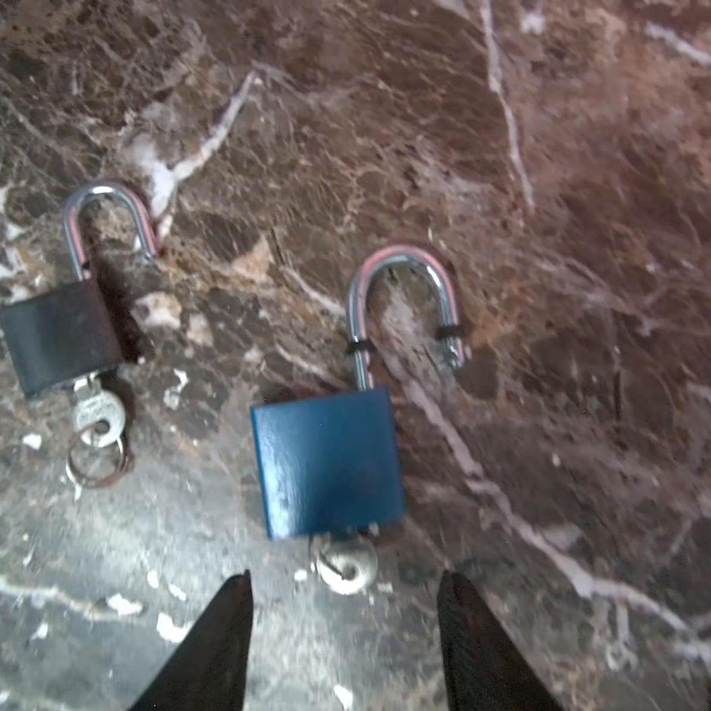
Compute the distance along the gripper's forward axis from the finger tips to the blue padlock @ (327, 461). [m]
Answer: The blue padlock @ (327, 461) is 0.035m ahead.
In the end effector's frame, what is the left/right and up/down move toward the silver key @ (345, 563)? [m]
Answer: Move 0.002m to the right and 0.029m down.
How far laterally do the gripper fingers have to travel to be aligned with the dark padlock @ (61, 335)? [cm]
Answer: I'd say 8.5cm to the left.
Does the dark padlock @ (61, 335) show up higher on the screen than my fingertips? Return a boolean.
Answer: True.
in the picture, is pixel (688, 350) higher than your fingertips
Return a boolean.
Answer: True.
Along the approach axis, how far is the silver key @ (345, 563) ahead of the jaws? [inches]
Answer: Approximately 1.2in.
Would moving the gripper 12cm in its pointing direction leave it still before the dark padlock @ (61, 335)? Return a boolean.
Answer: false
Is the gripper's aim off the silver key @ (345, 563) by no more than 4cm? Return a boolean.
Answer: true
